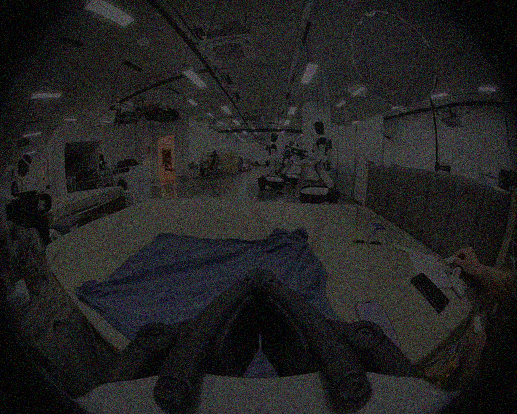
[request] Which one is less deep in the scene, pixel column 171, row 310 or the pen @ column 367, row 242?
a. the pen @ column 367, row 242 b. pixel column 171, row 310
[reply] b
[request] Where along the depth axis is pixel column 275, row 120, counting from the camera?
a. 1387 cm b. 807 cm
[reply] b
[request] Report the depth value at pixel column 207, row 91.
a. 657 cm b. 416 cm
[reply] a
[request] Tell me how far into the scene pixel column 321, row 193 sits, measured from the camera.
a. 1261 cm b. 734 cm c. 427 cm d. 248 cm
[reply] d
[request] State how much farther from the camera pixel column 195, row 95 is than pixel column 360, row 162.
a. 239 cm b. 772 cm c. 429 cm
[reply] c
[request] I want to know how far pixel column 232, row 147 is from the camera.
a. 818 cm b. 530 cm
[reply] a
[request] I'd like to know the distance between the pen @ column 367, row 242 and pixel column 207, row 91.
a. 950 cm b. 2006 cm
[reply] a
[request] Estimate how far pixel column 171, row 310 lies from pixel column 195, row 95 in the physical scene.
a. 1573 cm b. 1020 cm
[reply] b
